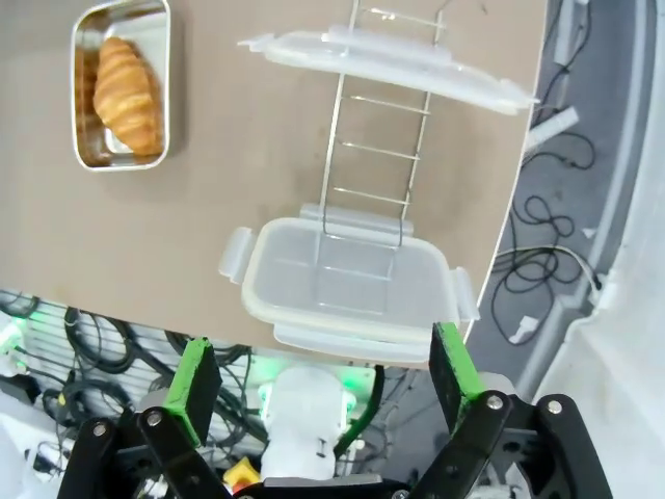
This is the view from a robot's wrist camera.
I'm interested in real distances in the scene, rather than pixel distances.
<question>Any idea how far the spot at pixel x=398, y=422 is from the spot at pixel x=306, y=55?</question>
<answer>1773 mm</answer>
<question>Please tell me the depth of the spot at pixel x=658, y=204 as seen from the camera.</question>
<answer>1069 mm</answer>
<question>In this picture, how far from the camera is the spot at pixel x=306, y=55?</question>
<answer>223 mm</answer>
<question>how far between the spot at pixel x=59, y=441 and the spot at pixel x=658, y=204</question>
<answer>2138 mm</answer>
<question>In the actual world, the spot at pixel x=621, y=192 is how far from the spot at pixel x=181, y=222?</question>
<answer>1673 mm</answer>
